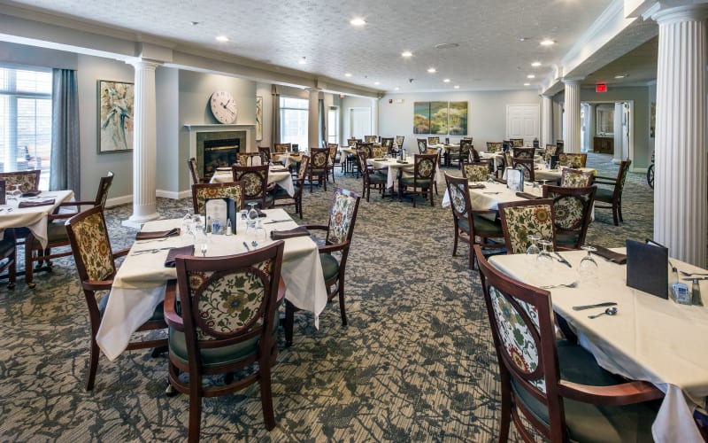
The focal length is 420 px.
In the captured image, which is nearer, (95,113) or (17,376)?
(17,376)

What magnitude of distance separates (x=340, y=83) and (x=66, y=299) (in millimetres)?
10752

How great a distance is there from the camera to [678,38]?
3494 mm

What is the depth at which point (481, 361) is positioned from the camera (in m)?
2.69

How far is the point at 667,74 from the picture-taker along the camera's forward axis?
3570 millimetres

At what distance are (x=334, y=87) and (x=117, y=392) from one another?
1141 cm

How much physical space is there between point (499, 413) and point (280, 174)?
5201mm

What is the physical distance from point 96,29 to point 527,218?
605cm

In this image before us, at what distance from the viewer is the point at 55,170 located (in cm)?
682

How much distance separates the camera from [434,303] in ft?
11.8

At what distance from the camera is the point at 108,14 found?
5.23m

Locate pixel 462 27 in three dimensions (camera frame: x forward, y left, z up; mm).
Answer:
(5914, -1510, 2705)

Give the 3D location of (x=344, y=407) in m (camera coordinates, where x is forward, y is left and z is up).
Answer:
(2.24, 0.05, -0.98)

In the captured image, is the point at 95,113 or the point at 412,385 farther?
the point at 95,113

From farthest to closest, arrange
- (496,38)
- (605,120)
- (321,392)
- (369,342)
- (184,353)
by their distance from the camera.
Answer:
(605,120) → (496,38) → (369,342) → (321,392) → (184,353)

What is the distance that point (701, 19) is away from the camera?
11.2 ft

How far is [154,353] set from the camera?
2.72m

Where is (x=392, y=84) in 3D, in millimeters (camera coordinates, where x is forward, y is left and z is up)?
(14094, -1277, 4537)

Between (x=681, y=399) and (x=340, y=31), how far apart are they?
6101 mm

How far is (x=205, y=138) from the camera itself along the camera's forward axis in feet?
30.0

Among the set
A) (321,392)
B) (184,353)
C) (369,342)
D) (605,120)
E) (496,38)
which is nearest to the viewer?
(184,353)

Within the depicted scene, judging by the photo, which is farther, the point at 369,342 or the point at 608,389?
the point at 369,342

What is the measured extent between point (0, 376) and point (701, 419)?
3349mm
